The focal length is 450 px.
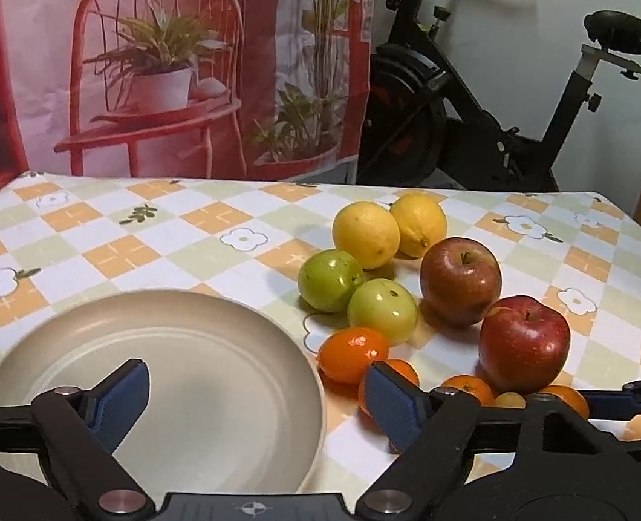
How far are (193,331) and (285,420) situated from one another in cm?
9.3

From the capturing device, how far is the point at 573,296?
389mm

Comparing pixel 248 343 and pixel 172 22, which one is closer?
pixel 248 343

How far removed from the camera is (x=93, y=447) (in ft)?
0.23

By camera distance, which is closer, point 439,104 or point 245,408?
point 245,408

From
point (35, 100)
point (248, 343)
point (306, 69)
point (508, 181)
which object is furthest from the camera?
point (508, 181)

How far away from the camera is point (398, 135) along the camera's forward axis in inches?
57.76

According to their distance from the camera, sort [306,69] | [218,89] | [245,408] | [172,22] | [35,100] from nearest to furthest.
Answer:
[245,408] → [35,100] → [172,22] → [218,89] → [306,69]

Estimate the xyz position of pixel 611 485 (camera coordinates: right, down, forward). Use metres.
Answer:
(0.051, 0.037, 0.058)

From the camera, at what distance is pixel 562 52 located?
4.079ft

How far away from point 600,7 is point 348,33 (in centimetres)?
85.6

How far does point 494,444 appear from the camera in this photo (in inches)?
3.55

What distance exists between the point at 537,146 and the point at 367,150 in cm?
60.3

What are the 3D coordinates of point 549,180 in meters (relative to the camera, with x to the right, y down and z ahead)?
(0.692, -0.235, 1.222)

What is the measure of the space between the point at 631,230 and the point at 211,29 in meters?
0.88

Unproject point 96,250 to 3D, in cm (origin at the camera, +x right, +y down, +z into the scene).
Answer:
(-20.6, -0.9, 38.4)

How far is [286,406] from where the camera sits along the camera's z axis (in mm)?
254

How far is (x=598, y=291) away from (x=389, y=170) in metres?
1.20

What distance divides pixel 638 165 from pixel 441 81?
0.73 m

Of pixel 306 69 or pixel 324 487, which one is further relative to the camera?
pixel 306 69

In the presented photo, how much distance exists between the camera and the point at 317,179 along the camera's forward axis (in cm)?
137.1

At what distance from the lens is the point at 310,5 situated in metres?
1.06

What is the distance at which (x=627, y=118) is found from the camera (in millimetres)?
1180
